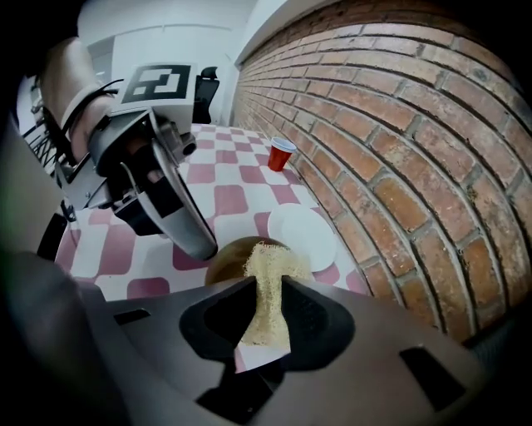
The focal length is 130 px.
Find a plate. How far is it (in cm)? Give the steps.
Position in the image: (303, 234)
Endpoints: (274, 209), (335, 259)
Size in the image = √((335 - 274)² + (259 - 209)²) = 79 px
True size ≈ 16.3 cm
Distance = focal length · true size / size in the image = 130 · 16.3 / 79 = 26.8 cm
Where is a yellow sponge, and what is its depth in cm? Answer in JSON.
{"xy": [268, 279], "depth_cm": 11.3}
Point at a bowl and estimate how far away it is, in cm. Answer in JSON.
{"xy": [226, 255], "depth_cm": 14.6}
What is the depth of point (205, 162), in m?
0.318
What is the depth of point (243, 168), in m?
0.349
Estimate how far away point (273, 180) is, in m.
0.353
